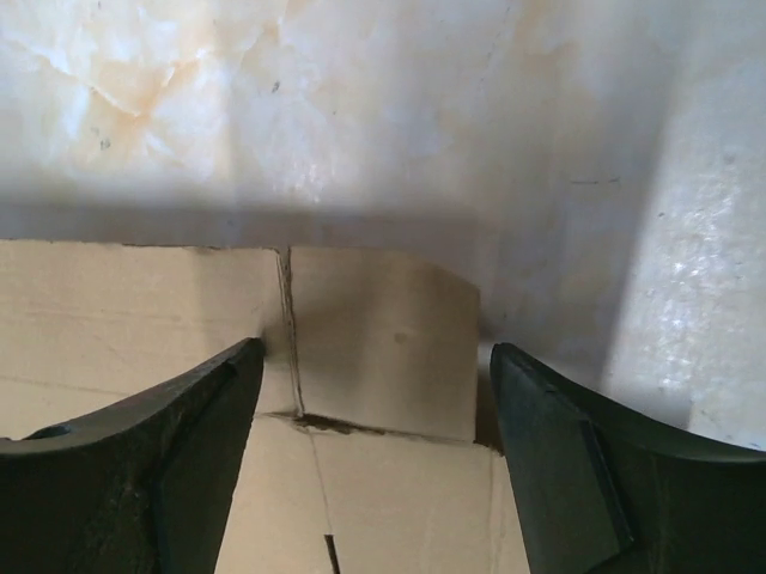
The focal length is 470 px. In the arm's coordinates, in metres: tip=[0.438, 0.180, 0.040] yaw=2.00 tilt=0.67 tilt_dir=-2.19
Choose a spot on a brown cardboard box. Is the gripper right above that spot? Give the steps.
Brown cardboard box: at (368, 331)
Going straight down, the gripper lands at: (371, 354)
Gap right in the image ≈ -0.001 m
Gap up in the image ≈ 0.007 m
Image right, in the arm's axes = (cos(yaw), sin(yaw)) = (cos(2.00), sin(2.00)) = (-0.416, 0.909)
Image up, in the arm's axes = (-sin(yaw), cos(yaw)) = (-0.909, -0.416)
Move = gap right * image right + gap up * image up = -0.001 * (-0.416, 0.909) + 0.007 * (-0.909, -0.416) = (-0.006, -0.004) m
Target = tip + move = (0.438, 0.180) + (-0.006, -0.004) = (0.432, 0.176) m
Length of the move = sqrt((-0.006)^2 + (-0.004)^2) = 0.007 m
Lined up (within 0.02 m)? 0.007 < 0.02, so yes
